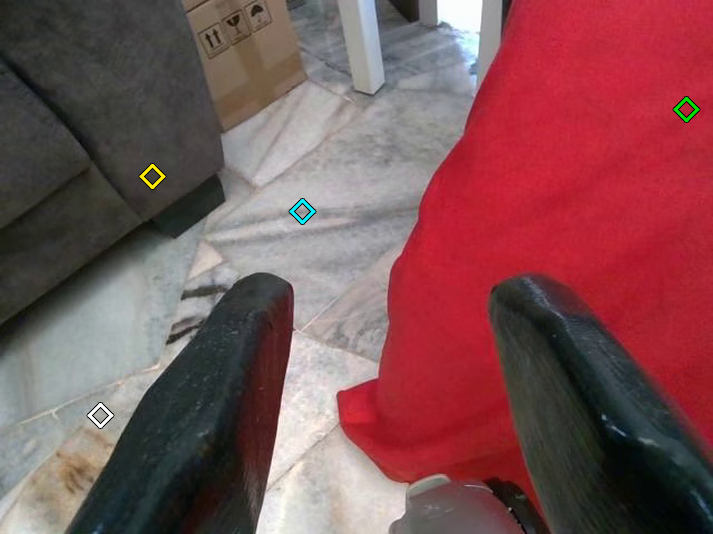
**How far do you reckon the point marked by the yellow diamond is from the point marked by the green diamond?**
669 mm

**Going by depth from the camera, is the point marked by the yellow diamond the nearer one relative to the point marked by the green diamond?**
no

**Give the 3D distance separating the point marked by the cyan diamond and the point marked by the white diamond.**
440 mm

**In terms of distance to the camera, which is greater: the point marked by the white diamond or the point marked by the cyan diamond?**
the point marked by the cyan diamond

